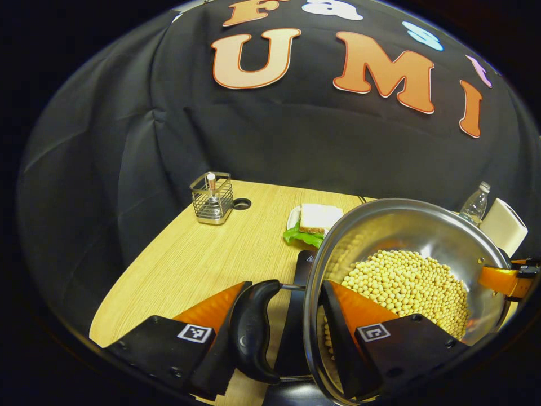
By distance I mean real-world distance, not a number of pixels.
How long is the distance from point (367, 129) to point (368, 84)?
16.9 cm

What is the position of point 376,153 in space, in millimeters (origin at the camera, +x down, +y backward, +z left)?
(-186, -491, -342)

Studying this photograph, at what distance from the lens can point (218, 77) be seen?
451mm

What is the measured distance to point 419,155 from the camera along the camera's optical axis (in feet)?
1.421

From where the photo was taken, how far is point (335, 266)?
15.8 centimetres

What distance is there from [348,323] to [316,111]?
0.563 m

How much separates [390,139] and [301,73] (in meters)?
0.359

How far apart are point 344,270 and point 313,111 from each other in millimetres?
499

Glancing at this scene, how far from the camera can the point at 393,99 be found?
361mm

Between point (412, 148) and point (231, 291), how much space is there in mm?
650

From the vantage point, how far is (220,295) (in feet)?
0.359

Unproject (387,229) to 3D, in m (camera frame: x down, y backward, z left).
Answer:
(0.036, -0.180, -0.140)

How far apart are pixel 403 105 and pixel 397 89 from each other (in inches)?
2.44

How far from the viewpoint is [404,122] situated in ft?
1.281

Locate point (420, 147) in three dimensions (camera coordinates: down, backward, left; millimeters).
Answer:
(-213, -413, -493)

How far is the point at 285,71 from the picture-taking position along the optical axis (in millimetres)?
403

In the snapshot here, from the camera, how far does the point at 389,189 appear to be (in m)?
0.550

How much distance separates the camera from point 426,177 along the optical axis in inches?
18.21

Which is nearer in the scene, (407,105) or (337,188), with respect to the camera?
(407,105)
